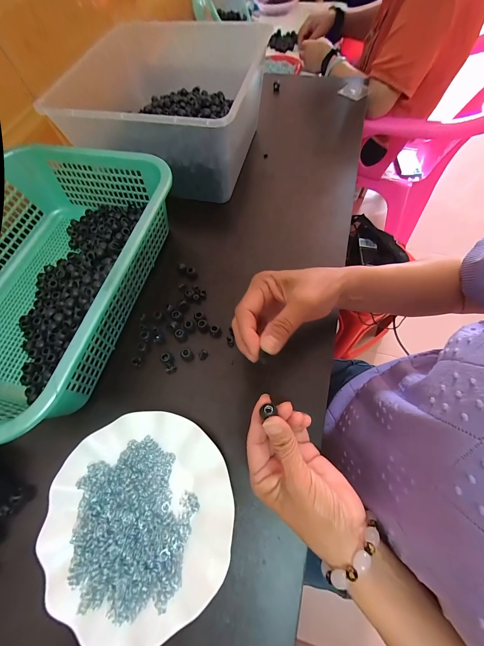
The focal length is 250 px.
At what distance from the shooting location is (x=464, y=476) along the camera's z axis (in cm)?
15.5

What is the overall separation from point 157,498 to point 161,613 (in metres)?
0.08

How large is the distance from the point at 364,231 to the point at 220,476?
2.328 feet

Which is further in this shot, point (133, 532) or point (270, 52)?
point (270, 52)

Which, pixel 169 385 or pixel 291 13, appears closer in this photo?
pixel 169 385

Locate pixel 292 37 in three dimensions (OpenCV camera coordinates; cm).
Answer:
(17.8, -100.6, 88.4)

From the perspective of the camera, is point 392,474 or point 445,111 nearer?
point 392,474

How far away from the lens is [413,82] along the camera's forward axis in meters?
0.66

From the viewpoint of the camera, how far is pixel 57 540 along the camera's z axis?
0.805 ft

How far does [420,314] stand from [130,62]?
2.296 ft

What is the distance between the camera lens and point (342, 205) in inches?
17.79

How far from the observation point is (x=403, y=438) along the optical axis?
210 millimetres

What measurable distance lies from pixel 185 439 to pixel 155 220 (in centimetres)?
29.3

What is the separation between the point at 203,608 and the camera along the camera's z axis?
8.39 inches

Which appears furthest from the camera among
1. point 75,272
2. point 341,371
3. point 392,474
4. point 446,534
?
point 341,371

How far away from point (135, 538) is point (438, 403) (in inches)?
11.65

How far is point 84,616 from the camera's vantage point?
0.22 metres

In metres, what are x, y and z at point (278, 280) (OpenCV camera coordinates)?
(0.035, -0.042, 0.245)

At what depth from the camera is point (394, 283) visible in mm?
295

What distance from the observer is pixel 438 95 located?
0.74 metres

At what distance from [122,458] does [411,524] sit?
10.69 inches

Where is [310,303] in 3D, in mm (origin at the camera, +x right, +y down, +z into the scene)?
(61, -17, 223)

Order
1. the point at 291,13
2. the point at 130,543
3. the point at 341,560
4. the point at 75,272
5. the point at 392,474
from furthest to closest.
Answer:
the point at 291,13 → the point at 75,272 → the point at 130,543 → the point at 392,474 → the point at 341,560
